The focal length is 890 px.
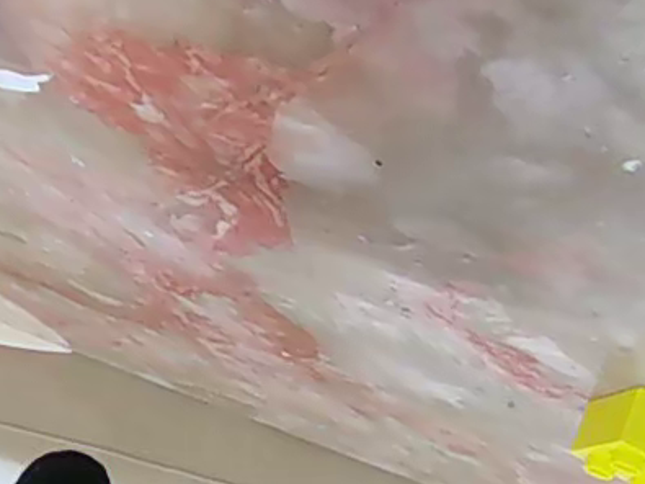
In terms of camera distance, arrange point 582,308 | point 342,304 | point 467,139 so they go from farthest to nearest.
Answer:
1. point 342,304
2. point 582,308
3. point 467,139

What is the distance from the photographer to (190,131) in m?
0.252

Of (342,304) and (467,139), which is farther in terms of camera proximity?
(342,304)

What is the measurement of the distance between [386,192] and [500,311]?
2.38 inches

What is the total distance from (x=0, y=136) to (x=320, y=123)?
135 millimetres

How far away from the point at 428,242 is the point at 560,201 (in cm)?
4.8

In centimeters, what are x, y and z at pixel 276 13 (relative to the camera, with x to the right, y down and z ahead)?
(-1.1, -4.7, 19.5)

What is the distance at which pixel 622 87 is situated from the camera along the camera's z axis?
17.9cm

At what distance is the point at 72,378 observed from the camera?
0.595m

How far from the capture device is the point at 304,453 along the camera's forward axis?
538mm

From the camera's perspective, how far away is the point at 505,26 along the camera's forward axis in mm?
176

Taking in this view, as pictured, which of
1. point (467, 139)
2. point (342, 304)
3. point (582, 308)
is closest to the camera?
point (467, 139)

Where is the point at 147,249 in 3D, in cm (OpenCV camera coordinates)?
(-6.8, 0.3, 34.6)

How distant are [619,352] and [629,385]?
21 mm

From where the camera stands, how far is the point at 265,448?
54.3cm

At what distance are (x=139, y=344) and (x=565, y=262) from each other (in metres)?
0.294

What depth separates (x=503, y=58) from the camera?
0.183m

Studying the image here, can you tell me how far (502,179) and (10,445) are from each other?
46.4cm

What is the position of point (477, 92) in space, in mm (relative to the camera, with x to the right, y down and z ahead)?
(29, -29, 194)

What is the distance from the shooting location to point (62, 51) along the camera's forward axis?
240 millimetres

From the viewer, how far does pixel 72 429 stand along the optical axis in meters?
0.576
